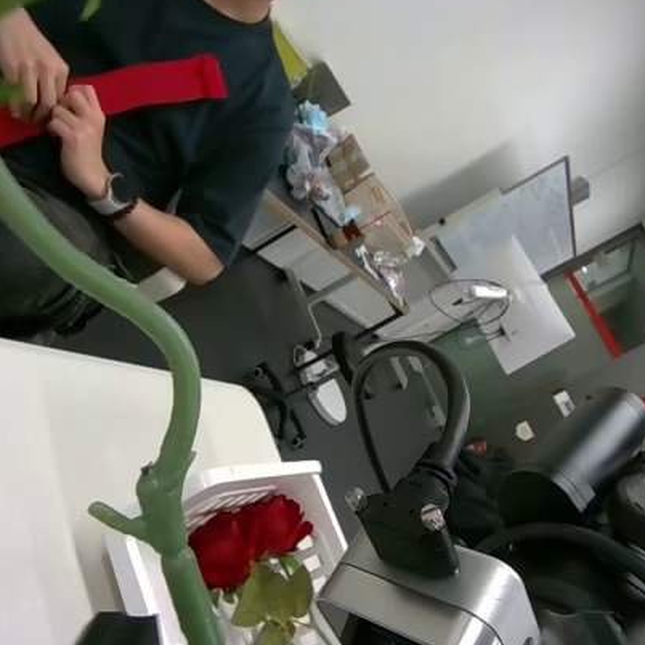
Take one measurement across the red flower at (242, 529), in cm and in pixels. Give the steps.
Real size ≈ 5.9 cm
Edge pixels: (230, 510), (261, 559)
Apparent size = √((261 - 230)² + (559 - 510)²) = 58 px
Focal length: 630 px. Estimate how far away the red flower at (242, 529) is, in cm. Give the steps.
Distance = focal length · real size / apparent size = 630 · 5.9 / 58 = 64.1 cm
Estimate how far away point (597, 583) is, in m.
0.206
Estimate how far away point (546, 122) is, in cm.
369.6
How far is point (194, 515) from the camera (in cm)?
60.9
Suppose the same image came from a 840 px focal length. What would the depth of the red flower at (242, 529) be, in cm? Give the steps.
Distance = focal length · real size / apparent size = 840 · 5.9 / 58 = 85.4 cm
